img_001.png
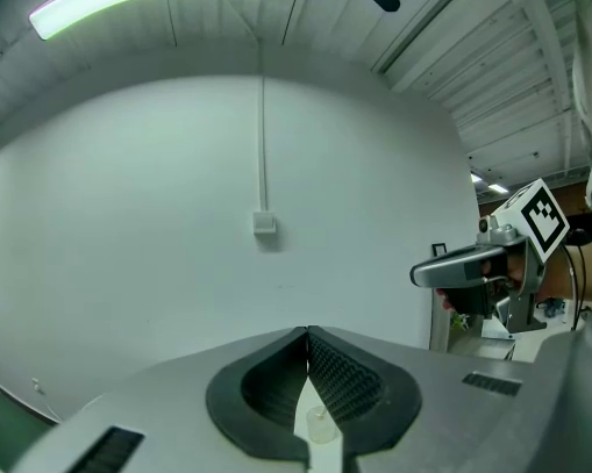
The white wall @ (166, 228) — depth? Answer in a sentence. In camera coordinates, the white wall @ (166, 228) has a depth of 61.5 centimetres.
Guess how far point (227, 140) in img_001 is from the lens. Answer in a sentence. The camera is separated from point (227, 140) in img_001 by 70.6 centimetres.
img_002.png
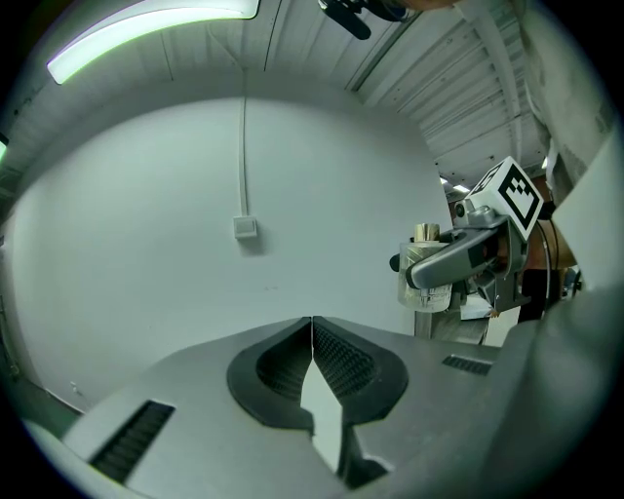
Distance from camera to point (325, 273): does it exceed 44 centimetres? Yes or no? yes
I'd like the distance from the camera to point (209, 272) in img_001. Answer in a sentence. The camera is separated from point (209, 272) in img_001 by 64.0 centimetres.
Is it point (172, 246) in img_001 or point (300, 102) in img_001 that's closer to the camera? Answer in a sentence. Of point (172, 246) in img_001 and point (300, 102) in img_001, the shallower in depth is point (172, 246) in img_001.
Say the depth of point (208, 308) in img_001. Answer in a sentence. The photo places point (208, 308) in img_001 at a depth of 62.3 centimetres.
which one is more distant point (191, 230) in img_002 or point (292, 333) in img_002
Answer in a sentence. Out of point (191, 230) in img_002 and point (292, 333) in img_002, the one further from the camera is point (191, 230) in img_002.
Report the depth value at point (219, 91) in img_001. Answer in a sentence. Along the camera's viewing axis, point (219, 91) in img_001 is 71.7 centimetres out.
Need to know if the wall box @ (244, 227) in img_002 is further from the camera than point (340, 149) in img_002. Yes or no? no
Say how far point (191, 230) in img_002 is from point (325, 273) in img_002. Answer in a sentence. The estimated distance from point (325, 273) in img_002 to point (191, 230) in img_002 is 61.5 centimetres.
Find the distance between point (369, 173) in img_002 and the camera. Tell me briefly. The depth at point (369, 173) in img_002 is 84.9 centimetres.
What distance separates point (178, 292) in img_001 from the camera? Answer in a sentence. The estimated depth of point (178, 292) in img_001 from the camera is 60.2 centimetres.
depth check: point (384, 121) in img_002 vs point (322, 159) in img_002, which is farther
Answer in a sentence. Out of point (384, 121) in img_002 and point (322, 159) in img_002, the one further from the camera is point (384, 121) in img_002.
